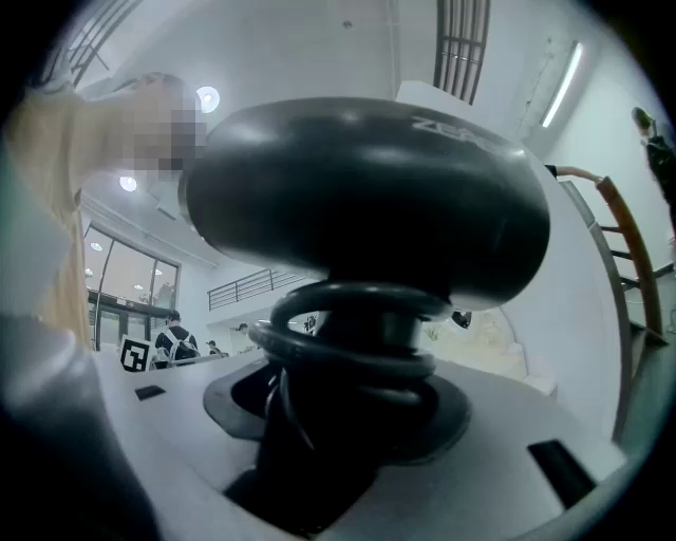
camera to point (224, 305) distance pls 5.21 m
Give me the depth of point (237, 314). 4.96 m
camera to point (255, 302) distance pls 5.00 m
